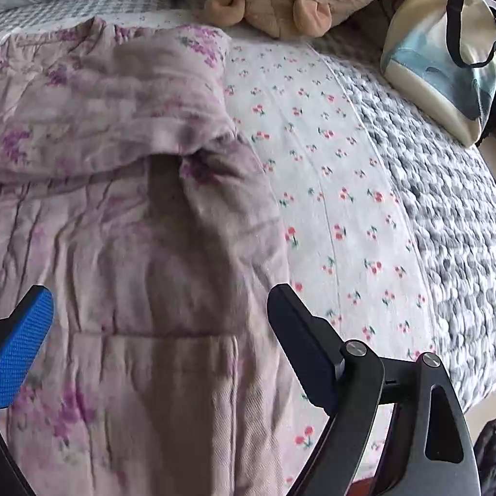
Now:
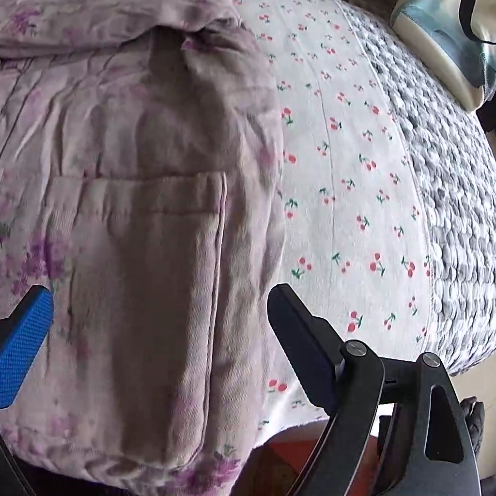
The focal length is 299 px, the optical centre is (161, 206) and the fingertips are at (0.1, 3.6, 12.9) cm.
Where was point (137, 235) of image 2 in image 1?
[160, 389]
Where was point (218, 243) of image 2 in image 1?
[233, 400]
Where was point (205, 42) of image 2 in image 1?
[203, 163]
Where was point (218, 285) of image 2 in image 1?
[235, 432]
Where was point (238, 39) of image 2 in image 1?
[236, 161]
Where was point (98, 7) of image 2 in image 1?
[87, 134]
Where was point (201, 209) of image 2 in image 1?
[216, 372]
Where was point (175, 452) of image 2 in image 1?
out of view
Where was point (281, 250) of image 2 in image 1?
[290, 389]
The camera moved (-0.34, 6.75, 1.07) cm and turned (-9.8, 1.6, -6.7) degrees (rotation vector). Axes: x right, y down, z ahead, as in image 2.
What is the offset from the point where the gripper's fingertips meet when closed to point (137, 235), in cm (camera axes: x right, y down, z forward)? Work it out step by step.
In image 1: (160, 389)
Lens distortion: too large to triangulate
Depth by eye: about 16.6 cm
Right of the camera = (x - centre x) * depth / focal length = (137 - 161) * 16.6 / 299 = -1.3 cm
Down from the camera = (y - centre y) * depth / focal length = (235 - 206) * 16.6 / 299 = 1.6 cm
Offset = (right, down, depth) - fingertips = (-1.3, 1.6, 16.6) - (0.1, 3.6, 12.9) = (-1.4, -2.0, 3.7) cm
Would closing now pinch that exact spot? no
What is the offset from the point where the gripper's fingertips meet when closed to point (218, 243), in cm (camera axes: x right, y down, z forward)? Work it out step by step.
In image 1: (233, 400)
Lens distortion: too large to triangulate
Depth by eye: about 14.3 cm
Right of the camera = (x - centre x) * depth / focal length = (218 - 161) * 14.3 / 299 = 2.7 cm
Down from the camera = (y - centre y) * depth / focal length = (243 - 206) * 14.3 / 299 = 1.8 cm
Offset = (right, down, depth) - fingertips = (2.7, 1.8, 14.3) - (0.1, 3.6, 12.9) = (2.6, -1.8, 1.4) cm
Would closing now pinch that exact spot? no
